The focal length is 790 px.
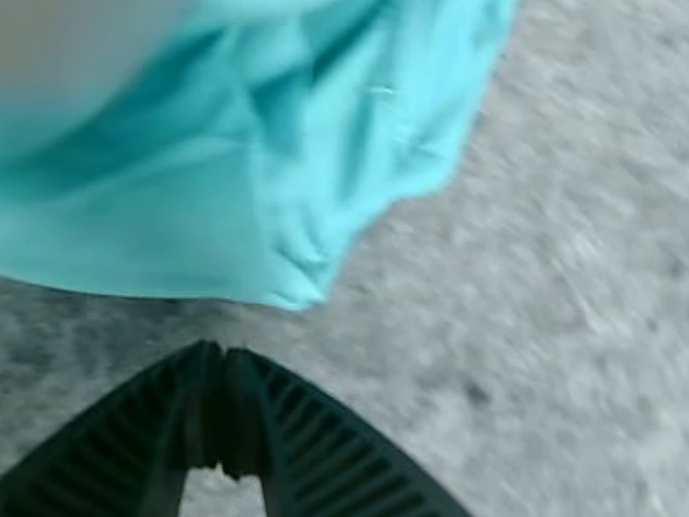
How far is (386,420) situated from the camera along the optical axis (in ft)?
0.586

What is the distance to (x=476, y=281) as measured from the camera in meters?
0.191

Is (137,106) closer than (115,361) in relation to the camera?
Yes

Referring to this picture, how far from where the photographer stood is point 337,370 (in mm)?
180

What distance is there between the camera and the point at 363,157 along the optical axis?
5.88 inches

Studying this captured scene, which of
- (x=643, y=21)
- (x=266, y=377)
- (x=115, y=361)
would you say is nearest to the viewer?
(x=266, y=377)

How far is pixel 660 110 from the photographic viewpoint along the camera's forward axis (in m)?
0.211

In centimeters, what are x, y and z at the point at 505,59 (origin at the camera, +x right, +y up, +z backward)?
(4.3, 5.2, -20.8)

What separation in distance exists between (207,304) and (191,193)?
0.047 m

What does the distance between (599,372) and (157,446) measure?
11.9 cm

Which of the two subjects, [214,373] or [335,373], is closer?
[214,373]

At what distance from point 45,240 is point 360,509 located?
79mm

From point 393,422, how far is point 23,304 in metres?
0.086

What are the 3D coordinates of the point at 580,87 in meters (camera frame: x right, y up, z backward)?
(0.062, 0.045, -0.209)

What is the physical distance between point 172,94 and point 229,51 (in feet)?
0.043

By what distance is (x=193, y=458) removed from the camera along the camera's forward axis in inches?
4.63

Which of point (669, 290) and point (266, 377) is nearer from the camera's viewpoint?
point (266, 377)

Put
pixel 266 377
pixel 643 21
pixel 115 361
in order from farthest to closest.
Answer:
pixel 643 21 > pixel 115 361 > pixel 266 377

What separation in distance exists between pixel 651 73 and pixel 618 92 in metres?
0.012

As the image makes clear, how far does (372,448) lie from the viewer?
105 mm

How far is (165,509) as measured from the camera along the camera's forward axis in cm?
10.2

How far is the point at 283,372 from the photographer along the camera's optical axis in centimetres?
12.2

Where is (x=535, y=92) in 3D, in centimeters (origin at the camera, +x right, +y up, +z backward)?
(5.0, 4.3, -20.7)
